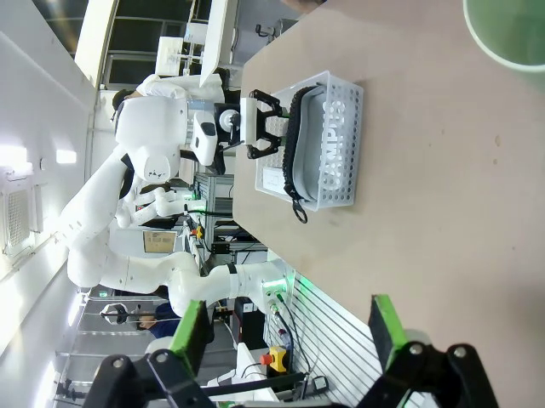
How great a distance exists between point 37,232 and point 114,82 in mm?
3891

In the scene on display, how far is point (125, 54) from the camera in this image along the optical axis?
5.125 m

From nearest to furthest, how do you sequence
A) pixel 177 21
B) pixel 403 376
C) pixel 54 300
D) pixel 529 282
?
pixel 403 376, pixel 529 282, pixel 54 300, pixel 177 21

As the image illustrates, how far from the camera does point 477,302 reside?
0.272 m

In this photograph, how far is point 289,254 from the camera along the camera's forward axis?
0.707 meters

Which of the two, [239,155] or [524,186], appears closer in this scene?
[524,186]

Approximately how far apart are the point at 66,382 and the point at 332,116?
4141 mm

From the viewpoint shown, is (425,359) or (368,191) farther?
(368,191)

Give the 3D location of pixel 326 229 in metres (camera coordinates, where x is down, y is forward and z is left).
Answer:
(0.035, 0.562, -0.098)

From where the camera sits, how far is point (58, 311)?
10.563 feet

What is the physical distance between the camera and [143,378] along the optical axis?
0.284 ft

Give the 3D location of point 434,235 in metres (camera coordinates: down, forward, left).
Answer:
(0.030, 0.335, -0.194)

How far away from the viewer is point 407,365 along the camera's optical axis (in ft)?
0.268

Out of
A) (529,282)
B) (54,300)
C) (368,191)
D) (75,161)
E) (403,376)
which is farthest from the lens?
(75,161)

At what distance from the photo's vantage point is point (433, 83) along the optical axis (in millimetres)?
327

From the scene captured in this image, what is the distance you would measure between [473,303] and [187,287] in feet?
2.468

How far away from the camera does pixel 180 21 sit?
5.263 meters

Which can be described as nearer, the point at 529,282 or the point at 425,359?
the point at 425,359

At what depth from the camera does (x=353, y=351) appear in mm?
683

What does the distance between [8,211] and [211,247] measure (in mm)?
1938

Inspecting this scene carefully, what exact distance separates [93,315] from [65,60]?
3617 mm

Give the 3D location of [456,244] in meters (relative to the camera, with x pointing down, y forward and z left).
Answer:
(0.038, 0.304, -0.207)

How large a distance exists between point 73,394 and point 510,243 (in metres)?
4.134
